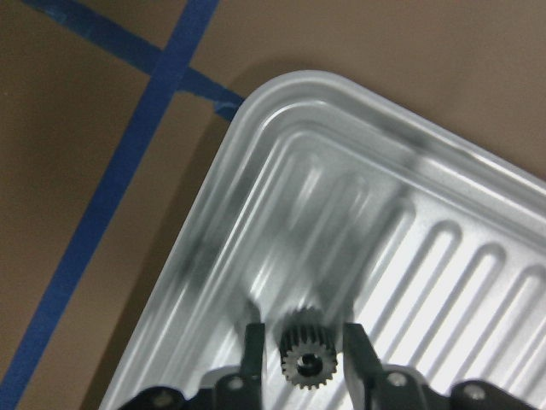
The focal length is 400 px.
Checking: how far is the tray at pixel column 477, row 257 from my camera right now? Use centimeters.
15.4
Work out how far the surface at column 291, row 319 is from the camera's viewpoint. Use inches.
6.2
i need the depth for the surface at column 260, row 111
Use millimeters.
137
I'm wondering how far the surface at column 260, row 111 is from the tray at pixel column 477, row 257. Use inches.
3.9
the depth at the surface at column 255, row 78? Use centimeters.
14.3
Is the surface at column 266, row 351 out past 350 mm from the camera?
no
